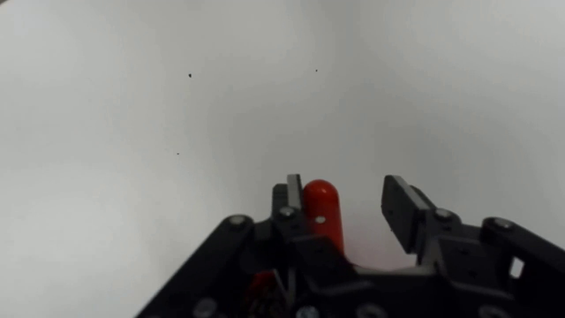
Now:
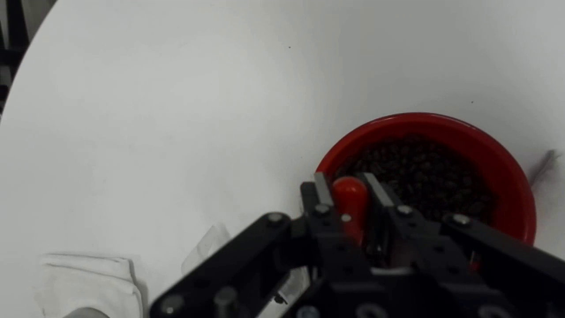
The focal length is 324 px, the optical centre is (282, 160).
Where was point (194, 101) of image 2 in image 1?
[59, 214]
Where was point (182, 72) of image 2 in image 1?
[46, 178]
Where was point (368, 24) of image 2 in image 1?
[265, 133]
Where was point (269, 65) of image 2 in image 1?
[151, 175]
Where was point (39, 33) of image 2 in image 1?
out of view
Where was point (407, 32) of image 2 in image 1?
[310, 145]
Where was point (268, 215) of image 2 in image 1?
on the gripper
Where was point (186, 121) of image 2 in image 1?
[48, 239]
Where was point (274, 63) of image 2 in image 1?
[157, 173]
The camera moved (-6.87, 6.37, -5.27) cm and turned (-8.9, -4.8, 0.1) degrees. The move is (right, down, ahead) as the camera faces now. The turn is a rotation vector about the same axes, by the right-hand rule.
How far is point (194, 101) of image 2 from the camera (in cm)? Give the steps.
In image 1: (59, 214)
Lens distortion: small
With the camera's turn undone = (59, 214) rotated by (8.9, 4.8, -0.1) degrees = (100, 162)
Parallax in x = 100 - 194 = -94 px
Pixels from centre = 100 - 282 = -182 px
Depth = (focal length × move right - pixels from centre × move ahead) / parallax = (324 × (-6.87) - (-182) × (-5.27)) / (-94) = (-2225.88 - 959.14) / (-94) = -3185.02 / (-94) = 33.9 cm
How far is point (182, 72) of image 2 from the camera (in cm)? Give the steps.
In image 1: (46, 178)
Lens distortion: small
With the camera's turn undone = (46, 178) rotated by (8.9, 4.8, -0.1) degrees = (85, 128)
Parallax in x = 85 - 182 = -97 px
Pixels from centre = 85 - 282 = -197 px
Depth = (focal length × move right - pixels from centre × move ahead) / parallax = (324 × (-6.87) - (-197) × (-5.27)) / (-97) = (-2225.88 - 1038.19) / (-97) = -3264.07 / (-97) = 33.7 cm
